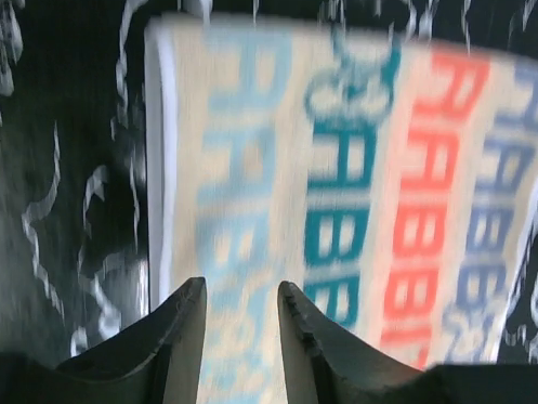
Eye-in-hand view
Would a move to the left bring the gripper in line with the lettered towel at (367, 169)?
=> No.
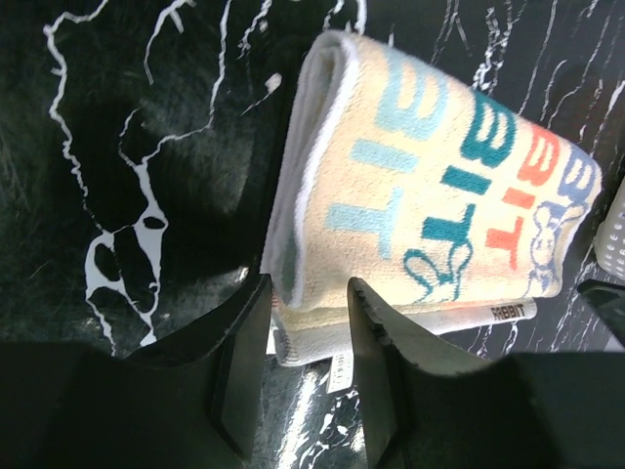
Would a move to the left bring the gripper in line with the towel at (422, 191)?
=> No.
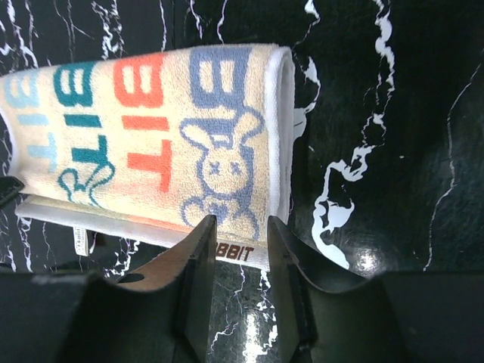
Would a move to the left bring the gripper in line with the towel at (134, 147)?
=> Yes.
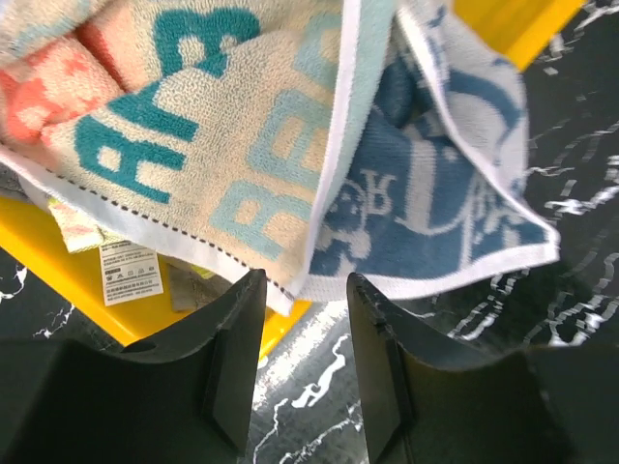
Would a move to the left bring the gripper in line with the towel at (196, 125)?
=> Yes.
